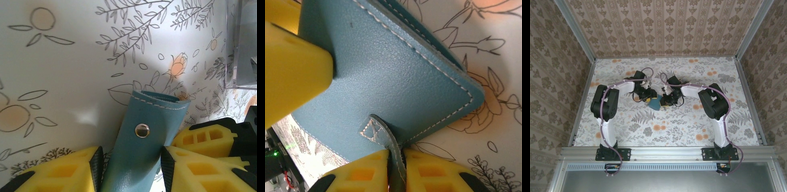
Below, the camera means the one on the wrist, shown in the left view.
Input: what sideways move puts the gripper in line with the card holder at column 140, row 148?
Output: 4 mm to the right.
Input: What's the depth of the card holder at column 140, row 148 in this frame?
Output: 87 mm.
